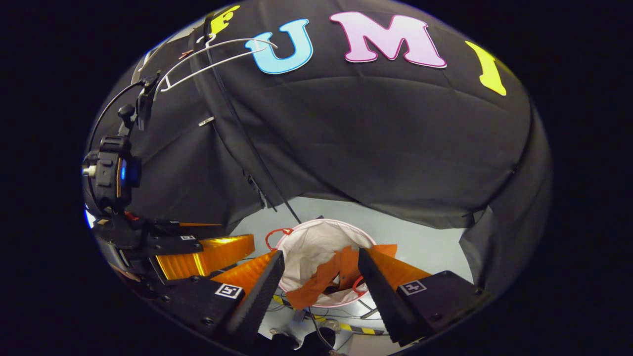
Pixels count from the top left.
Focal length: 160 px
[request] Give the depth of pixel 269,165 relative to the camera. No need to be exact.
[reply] Depth: 37 inches.
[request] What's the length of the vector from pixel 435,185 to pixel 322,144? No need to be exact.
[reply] 22 inches or so.
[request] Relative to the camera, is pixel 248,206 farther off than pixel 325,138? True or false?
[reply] true
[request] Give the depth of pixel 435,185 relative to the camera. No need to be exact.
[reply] The camera is 22 inches from pixel 435,185.
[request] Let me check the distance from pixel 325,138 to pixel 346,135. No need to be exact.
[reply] Approximately 4 inches.
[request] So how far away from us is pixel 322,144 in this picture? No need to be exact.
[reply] It's 27 inches away.
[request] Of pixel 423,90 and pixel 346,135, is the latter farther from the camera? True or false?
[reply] true
